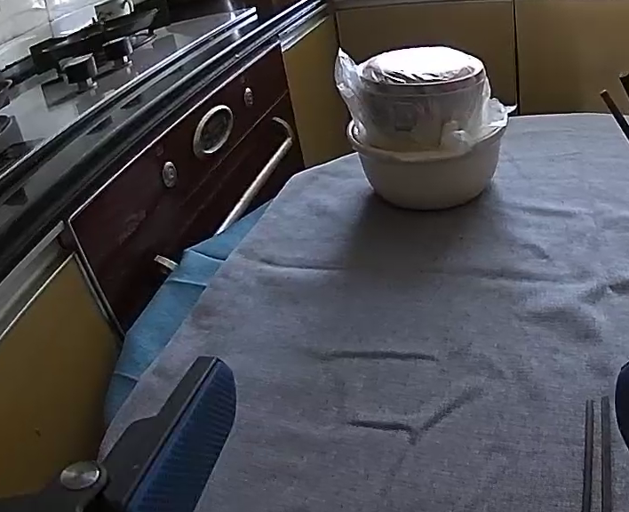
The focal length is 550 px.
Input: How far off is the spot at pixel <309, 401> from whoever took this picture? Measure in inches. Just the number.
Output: 16.3
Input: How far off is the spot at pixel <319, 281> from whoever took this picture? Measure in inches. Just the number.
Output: 20.9
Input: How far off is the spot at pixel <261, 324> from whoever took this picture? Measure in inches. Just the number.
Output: 19.5
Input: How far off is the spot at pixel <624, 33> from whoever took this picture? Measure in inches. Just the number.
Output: 40.3
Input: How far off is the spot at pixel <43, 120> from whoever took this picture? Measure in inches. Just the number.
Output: 23.0
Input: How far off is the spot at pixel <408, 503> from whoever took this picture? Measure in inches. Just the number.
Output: 12.7
